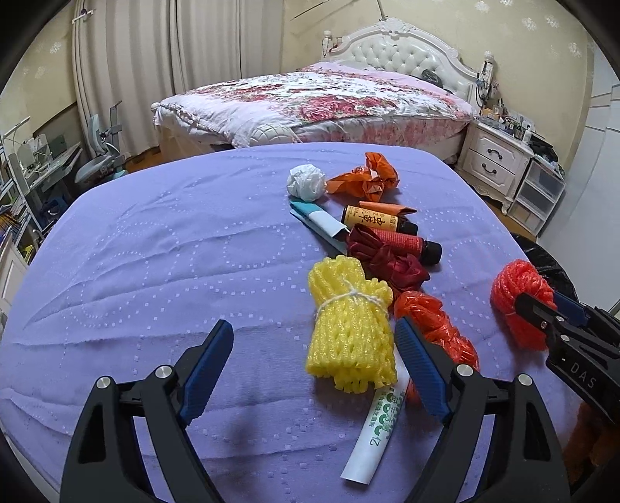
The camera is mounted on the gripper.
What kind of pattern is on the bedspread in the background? Red and pink floral print
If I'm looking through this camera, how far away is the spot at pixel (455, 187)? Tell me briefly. Somewhere near 29.3 cm.
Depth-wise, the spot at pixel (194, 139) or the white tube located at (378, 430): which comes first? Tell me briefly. The white tube located at (378, 430), it seems.
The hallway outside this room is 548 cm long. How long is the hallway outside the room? The hallway is 548 cm long.
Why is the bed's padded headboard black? The padded headboard isn't black; it's white or cream.
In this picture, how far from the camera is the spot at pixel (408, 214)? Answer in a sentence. It's 24.2 cm away.
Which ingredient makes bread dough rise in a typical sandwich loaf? Yeast
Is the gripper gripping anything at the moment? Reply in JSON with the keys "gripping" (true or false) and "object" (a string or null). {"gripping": false, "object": null}
